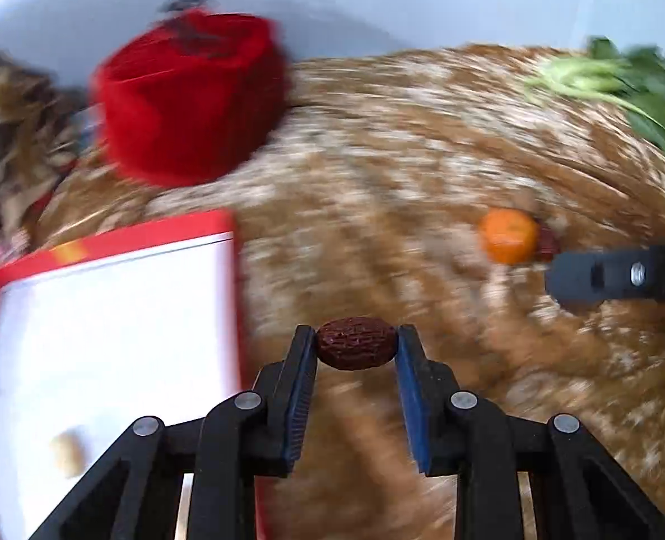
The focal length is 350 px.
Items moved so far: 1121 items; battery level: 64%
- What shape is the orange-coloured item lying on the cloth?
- It is round.
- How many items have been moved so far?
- So far, 1121 items have been moved.
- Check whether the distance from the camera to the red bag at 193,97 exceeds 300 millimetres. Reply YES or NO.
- NO
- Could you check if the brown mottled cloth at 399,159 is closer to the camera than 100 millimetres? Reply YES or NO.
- NO
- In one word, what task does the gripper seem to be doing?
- Sorting
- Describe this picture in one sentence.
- A black gripper holds a wrinkled dark red dried fruit above a shiny brown and gold cloth, with a red-rimmed white tray, a red bag, a small orange fruit and some leafy greens around it.
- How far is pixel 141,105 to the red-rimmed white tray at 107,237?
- The distance of pixel 141,105 from the red-rimmed white tray at 107,237 is about 92 millimetres.
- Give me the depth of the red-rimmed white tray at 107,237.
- In camera coordinates, the red-rimmed white tray at 107,237 has a depth of 198 millimetres.
